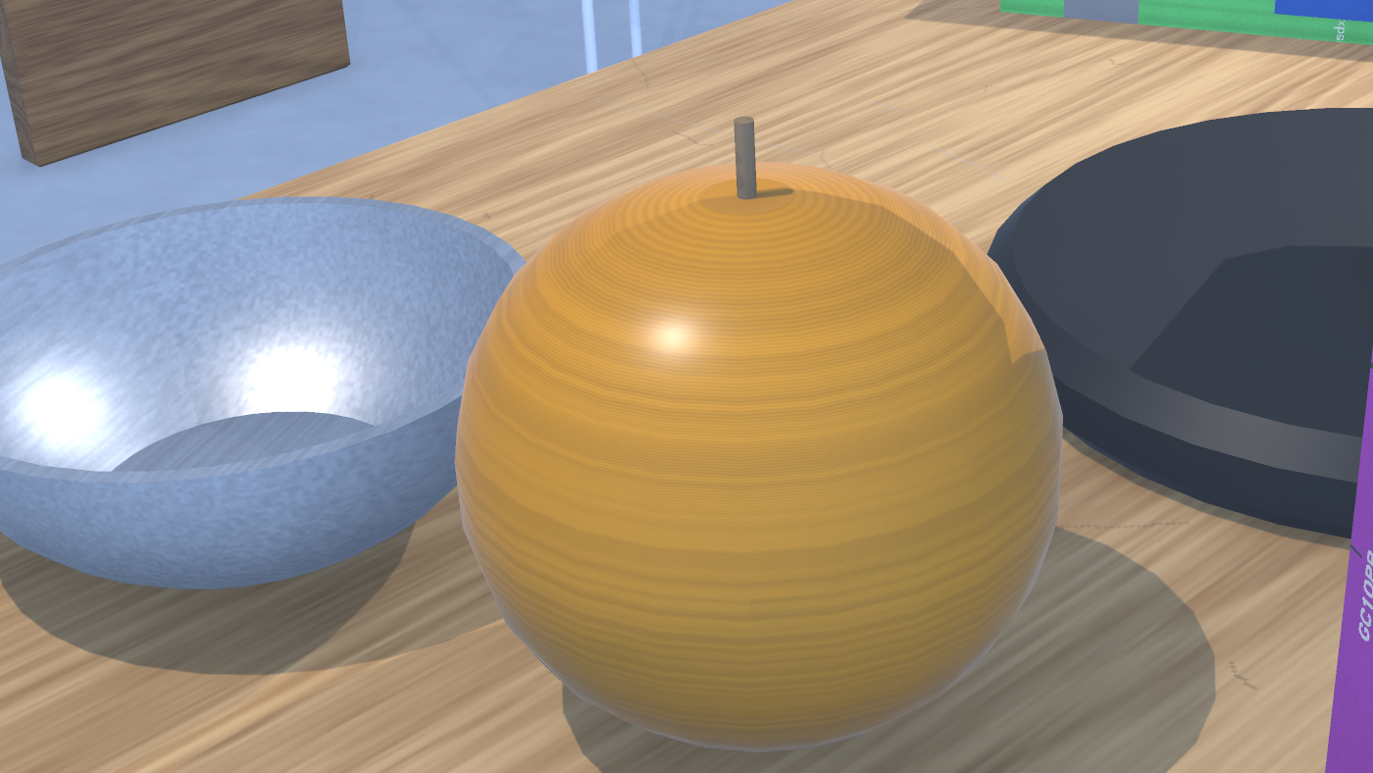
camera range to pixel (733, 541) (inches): 10
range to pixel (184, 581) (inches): 12
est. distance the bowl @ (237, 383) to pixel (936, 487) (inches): 7
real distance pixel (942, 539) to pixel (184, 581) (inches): 5
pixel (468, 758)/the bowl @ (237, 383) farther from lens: bowl @ (237, 383)
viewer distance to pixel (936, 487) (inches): 10
